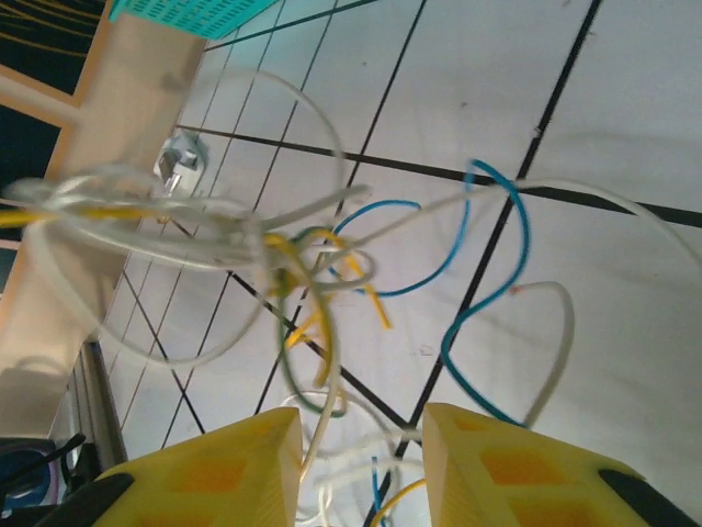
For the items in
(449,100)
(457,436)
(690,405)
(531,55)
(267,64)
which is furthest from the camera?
(267,64)

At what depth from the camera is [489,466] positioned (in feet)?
0.236

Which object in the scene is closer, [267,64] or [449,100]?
[449,100]

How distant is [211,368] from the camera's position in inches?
12.01

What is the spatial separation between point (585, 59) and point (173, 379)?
34.2cm

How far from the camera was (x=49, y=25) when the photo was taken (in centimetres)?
51.3

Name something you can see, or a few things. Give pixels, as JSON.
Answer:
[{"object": "cables", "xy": [317, 275]}]

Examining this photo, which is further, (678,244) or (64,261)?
(64,261)

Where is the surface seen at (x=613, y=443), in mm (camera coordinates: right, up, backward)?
(71, -47, -116)

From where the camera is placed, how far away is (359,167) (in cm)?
23.4

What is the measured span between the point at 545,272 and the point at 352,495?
11.8cm

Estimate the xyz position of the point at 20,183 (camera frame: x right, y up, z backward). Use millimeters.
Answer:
(-417, 106, -541)

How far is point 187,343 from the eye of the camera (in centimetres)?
34.8

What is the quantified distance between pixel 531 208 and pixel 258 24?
1.217 feet

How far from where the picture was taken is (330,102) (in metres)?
0.274

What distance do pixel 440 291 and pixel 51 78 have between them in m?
0.590

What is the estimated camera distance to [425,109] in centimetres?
20.6

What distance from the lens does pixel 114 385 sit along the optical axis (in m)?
0.466
